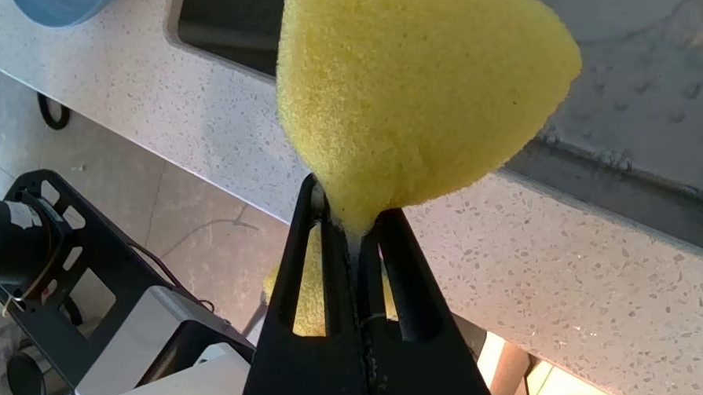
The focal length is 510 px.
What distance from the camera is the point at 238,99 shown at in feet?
1.34

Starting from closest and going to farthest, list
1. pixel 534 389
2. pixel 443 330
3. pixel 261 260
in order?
1. pixel 443 330
2. pixel 534 389
3. pixel 261 260

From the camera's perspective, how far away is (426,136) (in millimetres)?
95

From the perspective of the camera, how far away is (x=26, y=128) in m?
1.89

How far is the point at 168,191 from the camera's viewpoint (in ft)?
5.41

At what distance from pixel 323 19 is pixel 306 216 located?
0.127 feet

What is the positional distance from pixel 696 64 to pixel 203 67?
41.7 centimetres

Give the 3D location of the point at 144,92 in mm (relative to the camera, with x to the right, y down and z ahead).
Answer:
(-190, -96, 450)

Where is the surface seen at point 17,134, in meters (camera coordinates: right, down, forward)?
(-1.340, -0.254, 1.910)

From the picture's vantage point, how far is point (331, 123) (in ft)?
0.31

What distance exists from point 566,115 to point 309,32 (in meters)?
0.47

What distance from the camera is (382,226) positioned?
10.3 centimetres

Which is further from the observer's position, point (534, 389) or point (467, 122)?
point (534, 389)

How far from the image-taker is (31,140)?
1882mm

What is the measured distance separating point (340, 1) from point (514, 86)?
0.116ft

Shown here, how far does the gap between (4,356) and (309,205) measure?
2.02m

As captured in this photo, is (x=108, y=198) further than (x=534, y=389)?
Yes

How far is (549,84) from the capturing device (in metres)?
0.10

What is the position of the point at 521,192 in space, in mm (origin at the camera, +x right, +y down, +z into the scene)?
(104, -3, 329)

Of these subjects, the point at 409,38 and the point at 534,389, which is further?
the point at 534,389

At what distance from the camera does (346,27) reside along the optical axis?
0.09m

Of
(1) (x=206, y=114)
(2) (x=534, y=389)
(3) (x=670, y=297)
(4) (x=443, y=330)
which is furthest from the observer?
(2) (x=534, y=389)

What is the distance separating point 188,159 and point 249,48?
0.15m
